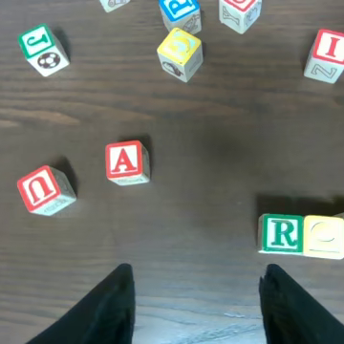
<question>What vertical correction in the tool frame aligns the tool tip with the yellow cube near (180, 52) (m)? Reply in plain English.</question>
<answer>Moving 0.046m up aligns it.</answer>
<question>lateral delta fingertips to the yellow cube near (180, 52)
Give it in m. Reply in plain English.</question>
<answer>Around 0.013m to the left.</answer>
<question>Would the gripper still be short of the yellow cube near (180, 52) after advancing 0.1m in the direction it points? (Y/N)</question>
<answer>Y</answer>
